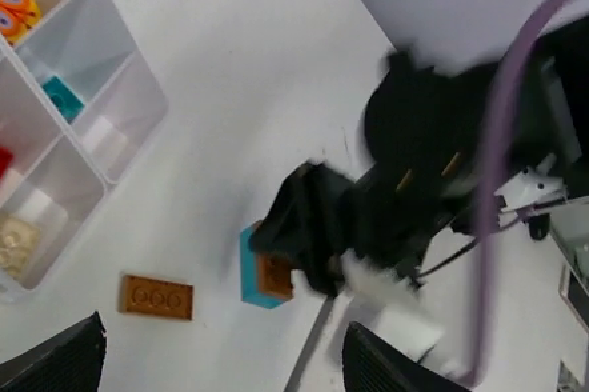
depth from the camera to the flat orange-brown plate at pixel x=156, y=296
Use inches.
approx. 17.4 in
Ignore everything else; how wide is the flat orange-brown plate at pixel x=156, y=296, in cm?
approx. 3.2 cm
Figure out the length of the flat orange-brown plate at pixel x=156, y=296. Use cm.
approx. 6.7 cm
